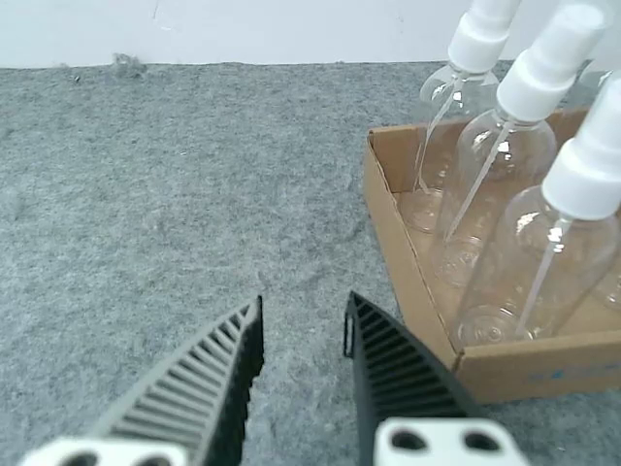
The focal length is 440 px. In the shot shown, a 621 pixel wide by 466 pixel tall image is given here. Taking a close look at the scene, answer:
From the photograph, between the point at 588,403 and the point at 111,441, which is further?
the point at 588,403

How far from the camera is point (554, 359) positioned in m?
0.20

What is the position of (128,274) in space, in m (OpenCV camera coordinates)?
(-0.116, 0.024, 0.281)

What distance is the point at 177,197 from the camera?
1.055 feet

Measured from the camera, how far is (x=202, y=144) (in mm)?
359

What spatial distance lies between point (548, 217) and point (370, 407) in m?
0.12

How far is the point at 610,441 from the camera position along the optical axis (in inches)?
8.29

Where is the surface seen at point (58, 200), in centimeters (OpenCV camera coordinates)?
(-18.4, -2.6, 32.3)

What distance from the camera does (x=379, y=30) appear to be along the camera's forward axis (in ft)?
1.41

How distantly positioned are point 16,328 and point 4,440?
6.6cm

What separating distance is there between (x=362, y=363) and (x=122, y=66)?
0.44 metres

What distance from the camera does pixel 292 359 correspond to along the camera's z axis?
0.799 feet

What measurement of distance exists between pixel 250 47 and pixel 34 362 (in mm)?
340

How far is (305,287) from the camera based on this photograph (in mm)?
273

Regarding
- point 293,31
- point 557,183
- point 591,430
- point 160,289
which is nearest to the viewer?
point 557,183

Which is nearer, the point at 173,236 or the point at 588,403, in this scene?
the point at 588,403

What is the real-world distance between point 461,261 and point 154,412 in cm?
22.2

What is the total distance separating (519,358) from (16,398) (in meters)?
0.25

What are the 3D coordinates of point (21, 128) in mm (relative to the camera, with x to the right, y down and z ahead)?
(-249, -93, 381)

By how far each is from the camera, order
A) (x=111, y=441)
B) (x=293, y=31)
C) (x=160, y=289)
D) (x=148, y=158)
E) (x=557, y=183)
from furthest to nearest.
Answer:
(x=293, y=31) → (x=148, y=158) → (x=160, y=289) → (x=557, y=183) → (x=111, y=441)

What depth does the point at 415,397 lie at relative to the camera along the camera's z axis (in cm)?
8.6

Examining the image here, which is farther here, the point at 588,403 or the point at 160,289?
the point at 160,289

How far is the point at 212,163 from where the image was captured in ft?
1.13
